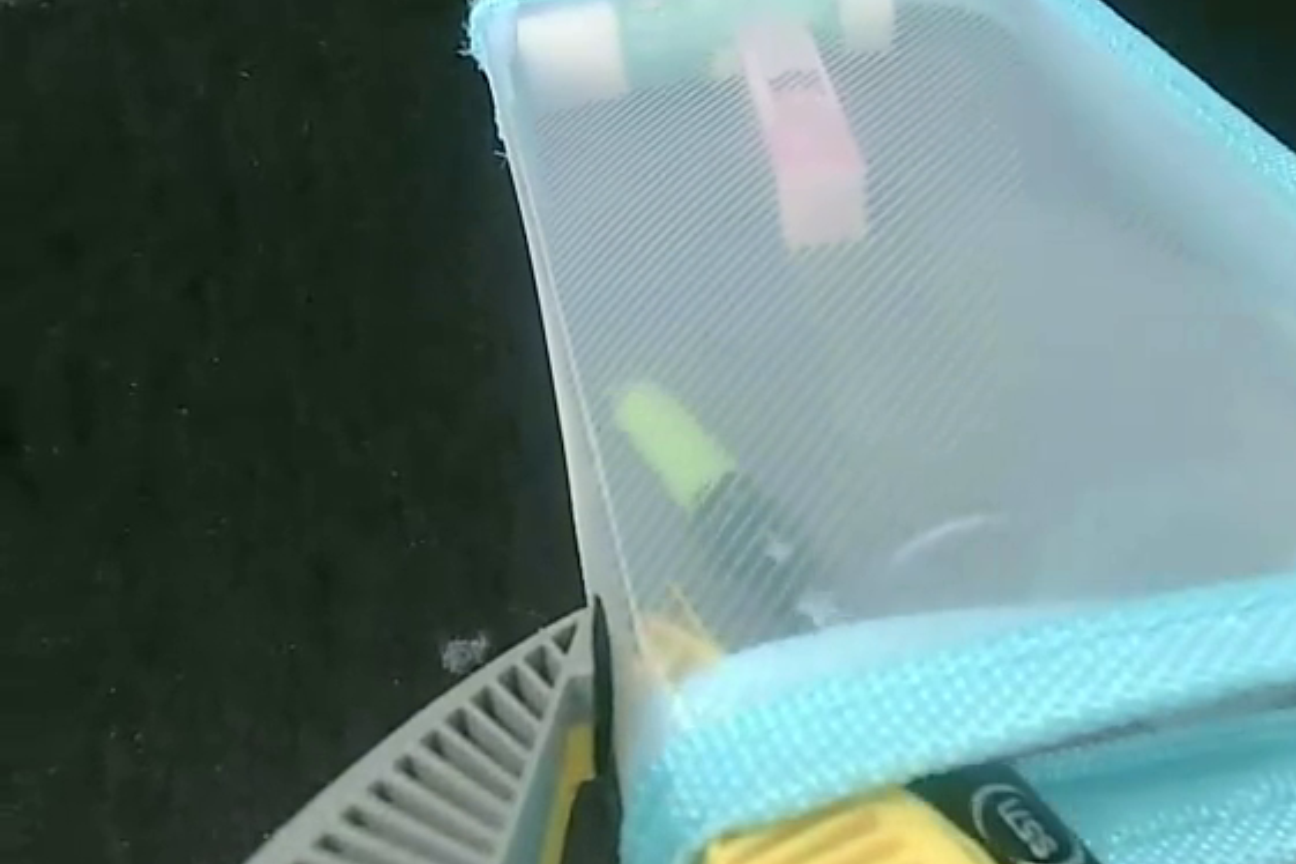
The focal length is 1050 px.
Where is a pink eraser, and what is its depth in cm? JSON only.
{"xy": [818, 165], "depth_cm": 23.7}
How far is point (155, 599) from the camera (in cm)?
23.8
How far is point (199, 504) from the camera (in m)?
0.24
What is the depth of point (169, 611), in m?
0.24
